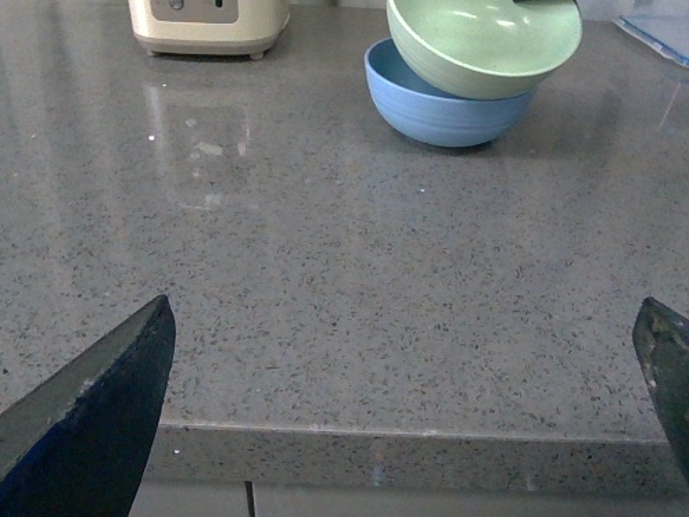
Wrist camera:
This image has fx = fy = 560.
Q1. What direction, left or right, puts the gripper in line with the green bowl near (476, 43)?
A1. right

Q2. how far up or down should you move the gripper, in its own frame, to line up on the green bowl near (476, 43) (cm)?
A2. down by 4.3 cm

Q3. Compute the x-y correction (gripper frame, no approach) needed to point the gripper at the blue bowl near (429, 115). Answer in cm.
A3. right by 4.8 cm; down by 7.2 cm

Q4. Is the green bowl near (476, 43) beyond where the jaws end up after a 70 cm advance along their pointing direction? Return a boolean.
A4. false

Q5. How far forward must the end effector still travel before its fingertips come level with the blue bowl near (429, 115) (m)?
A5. 0.287 m

